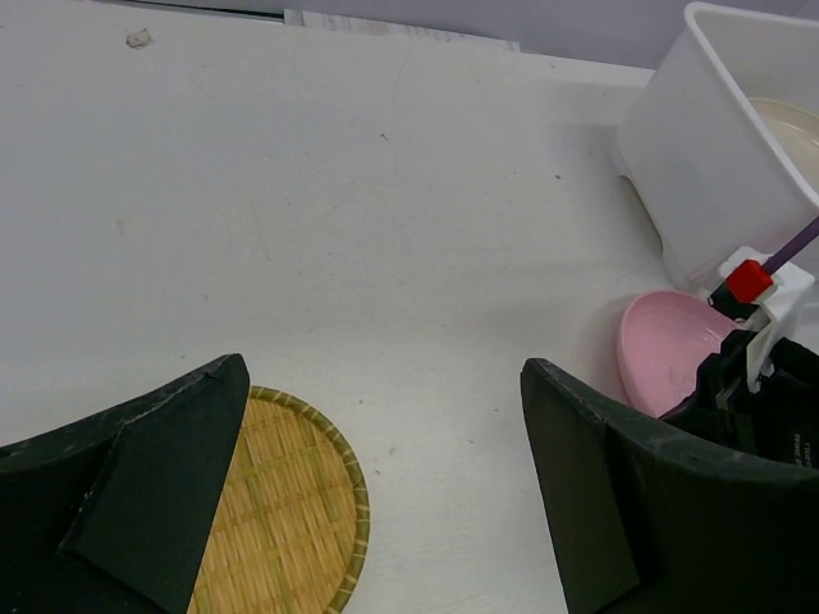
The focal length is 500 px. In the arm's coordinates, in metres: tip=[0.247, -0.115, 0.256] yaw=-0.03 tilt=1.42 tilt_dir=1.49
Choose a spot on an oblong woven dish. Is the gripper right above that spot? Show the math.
Oblong woven dish: pixel (286, 550)
Going straight down, the gripper lands at: (296, 500)
Offset right in the picture ≈ -0.004 m
Offset up in the picture ≈ -0.032 m
Picture right, in the arm's axes = (cos(yaw), sin(yaw)) = (cos(-0.03), sin(-0.03)) = (1.000, -0.030)
Picture up, in the arm's axes = (-sin(yaw), cos(yaw)) = (0.030, 1.000)
Move = offset right × picture right + offset up × picture up = -0.004 × (1.000, -0.030) + (-0.032) × (0.030, 1.000) = (-0.005, -0.032) m
Goal = tip + move = (0.247, -0.115) + (-0.005, -0.032) = (0.242, -0.147) m
Length of the move = √((-0.005)² + (-0.032)²) = 0.032 m
Lined up (within 0.02 m)? 0.032 ≥ 0.02, so no
